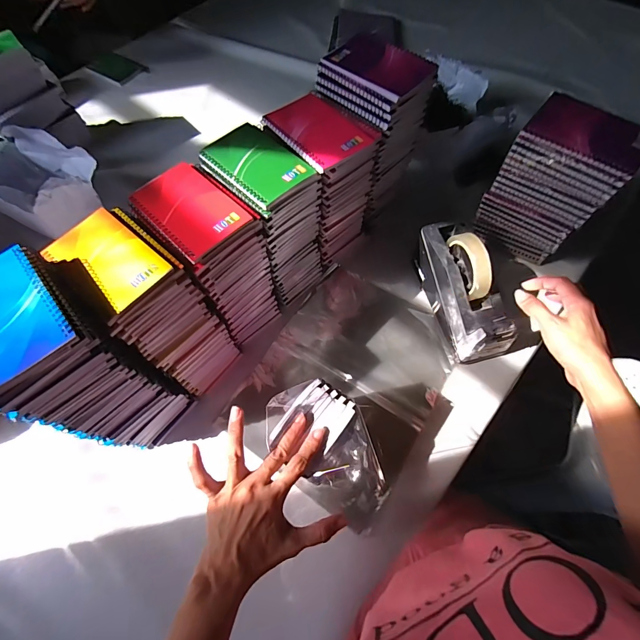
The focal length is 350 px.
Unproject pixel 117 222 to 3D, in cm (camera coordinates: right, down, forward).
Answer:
(-22.2, -10.7, 38.0)

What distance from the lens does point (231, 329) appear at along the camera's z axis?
0.495 m

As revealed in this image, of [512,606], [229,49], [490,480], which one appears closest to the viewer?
[512,606]

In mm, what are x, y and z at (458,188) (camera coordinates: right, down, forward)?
(278, -263, 695)

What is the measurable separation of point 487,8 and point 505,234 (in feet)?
2.465

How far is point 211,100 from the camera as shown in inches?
32.09

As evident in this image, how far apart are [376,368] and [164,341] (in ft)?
0.979

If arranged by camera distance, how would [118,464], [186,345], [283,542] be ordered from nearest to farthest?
1. [283,542]
2. [186,345]
3. [118,464]

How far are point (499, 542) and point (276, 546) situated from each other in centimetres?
18.7

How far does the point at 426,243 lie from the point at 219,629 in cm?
50.4

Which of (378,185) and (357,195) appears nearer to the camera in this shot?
(357,195)

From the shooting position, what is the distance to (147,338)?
0.375m

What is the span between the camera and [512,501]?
3.150 feet

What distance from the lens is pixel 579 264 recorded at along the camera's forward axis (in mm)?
581

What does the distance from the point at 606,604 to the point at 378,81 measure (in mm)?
519

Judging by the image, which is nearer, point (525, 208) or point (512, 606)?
point (512, 606)

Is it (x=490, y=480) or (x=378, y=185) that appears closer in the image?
(x=378, y=185)

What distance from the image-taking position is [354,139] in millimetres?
422

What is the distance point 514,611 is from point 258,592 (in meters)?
0.310

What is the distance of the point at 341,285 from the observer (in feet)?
2.075

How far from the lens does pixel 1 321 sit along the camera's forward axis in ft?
0.993

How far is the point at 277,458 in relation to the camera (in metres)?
0.344

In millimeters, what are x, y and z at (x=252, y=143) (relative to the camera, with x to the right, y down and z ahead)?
(-85, -222, 435)
